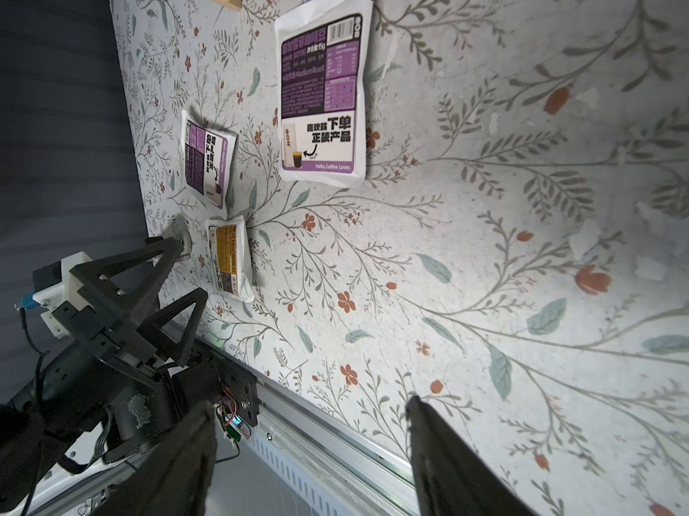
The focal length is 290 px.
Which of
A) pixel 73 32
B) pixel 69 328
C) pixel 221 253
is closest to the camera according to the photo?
pixel 69 328

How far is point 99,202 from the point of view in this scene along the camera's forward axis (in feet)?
1.74

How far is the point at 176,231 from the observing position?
466mm

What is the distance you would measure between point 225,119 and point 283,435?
36.0 centimetres

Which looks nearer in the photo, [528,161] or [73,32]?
[528,161]

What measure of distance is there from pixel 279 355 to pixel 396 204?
0.718 ft

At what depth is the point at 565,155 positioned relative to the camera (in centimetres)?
15.0

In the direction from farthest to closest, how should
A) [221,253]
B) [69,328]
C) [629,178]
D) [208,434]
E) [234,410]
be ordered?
[234,410] → [221,253] → [69,328] → [629,178] → [208,434]

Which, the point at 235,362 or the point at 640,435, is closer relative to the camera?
the point at 640,435

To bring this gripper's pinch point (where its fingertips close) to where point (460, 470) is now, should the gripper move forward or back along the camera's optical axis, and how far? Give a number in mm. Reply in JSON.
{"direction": "back", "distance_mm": 27}

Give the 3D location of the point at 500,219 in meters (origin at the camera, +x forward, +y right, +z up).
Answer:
(0.171, 0.085, 0.020)

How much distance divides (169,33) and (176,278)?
1.176 feet

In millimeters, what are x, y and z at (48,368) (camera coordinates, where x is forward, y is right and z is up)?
(202, -230, -81)

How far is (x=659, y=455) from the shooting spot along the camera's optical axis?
0.488ft

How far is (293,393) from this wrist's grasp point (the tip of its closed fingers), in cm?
25.6

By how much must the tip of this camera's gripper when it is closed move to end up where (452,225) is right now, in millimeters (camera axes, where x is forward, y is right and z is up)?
(91, 75, 68)

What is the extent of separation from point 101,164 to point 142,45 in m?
0.23

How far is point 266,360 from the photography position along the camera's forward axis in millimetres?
351

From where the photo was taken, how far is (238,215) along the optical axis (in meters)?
0.34

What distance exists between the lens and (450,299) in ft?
0.64

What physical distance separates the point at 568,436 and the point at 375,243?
148 millimetres

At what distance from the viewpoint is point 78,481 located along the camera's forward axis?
54.0cm

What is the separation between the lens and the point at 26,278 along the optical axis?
0.46 meters

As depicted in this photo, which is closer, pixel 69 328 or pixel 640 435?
pixel 640 435

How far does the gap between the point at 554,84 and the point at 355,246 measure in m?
0.14

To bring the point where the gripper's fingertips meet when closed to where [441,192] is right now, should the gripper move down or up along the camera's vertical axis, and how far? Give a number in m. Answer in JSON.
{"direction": "up", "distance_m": 0.087}

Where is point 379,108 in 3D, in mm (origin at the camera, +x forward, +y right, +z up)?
(204, 23, 98)
